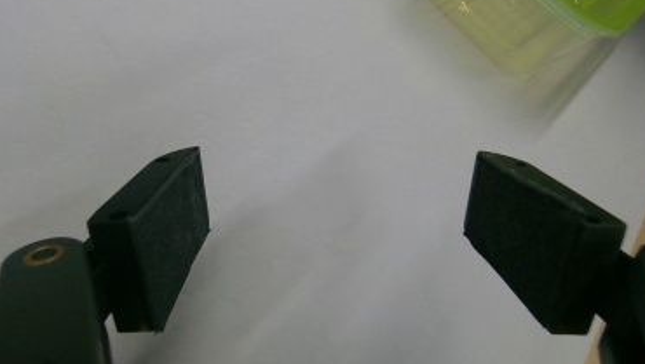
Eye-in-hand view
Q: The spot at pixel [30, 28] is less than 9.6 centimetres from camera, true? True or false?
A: false
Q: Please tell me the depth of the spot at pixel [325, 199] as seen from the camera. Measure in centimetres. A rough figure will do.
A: Around 15 centimetres.
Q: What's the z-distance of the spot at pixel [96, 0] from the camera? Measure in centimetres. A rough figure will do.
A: 15 centimetres from the camera.
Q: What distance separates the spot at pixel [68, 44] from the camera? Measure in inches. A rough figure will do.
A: Somewhere near 5 inches.
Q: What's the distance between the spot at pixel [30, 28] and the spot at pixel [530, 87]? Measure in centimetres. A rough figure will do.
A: About 25 centimetres apart.
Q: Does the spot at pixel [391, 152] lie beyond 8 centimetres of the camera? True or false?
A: true
